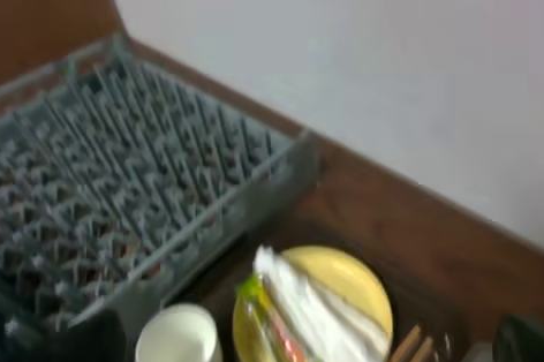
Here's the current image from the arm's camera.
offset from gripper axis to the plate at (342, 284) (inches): right by 2; down by 9
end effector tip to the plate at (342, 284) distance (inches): 16
